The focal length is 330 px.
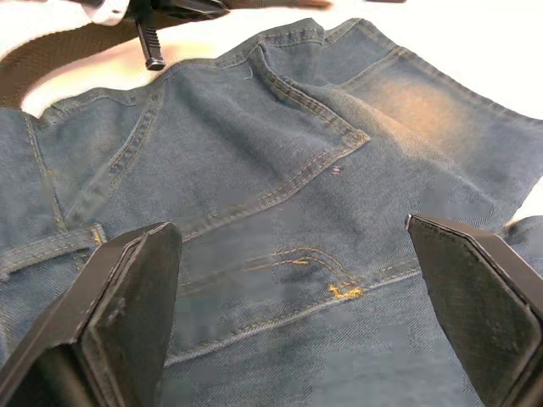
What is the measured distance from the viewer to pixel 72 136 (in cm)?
22.3

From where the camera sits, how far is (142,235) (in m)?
0.08

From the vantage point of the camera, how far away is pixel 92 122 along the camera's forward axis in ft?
0.76

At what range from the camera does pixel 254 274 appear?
0.18 meters

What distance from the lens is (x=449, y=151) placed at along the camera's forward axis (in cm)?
26.4

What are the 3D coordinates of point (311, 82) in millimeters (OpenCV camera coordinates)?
(36, -102, 288)

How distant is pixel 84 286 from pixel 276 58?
0.28 meters

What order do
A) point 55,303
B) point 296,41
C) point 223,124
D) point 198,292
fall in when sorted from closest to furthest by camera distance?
point 55,303, point 198,292, point 223,124, point 296,41

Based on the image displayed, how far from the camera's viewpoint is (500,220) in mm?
226

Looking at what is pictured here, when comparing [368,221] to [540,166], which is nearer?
[368,221]

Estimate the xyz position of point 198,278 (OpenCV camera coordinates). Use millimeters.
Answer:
(-38, 42, 177)

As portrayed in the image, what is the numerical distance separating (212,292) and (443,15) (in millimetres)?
427

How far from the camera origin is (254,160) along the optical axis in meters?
0.22

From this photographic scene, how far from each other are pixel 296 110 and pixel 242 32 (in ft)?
0.38

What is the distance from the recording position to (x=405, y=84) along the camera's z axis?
12.26 inches

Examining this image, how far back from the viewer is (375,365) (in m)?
0.16

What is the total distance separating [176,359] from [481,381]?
0.13m

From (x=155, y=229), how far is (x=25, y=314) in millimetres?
126

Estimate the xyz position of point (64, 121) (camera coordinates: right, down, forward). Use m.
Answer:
(-0.142, -0.054, 0.228)

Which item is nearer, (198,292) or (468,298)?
(468,298)

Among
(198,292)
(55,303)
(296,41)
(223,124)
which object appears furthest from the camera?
(296,41)

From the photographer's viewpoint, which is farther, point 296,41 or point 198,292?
point 296,41

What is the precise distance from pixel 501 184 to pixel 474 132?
58mm
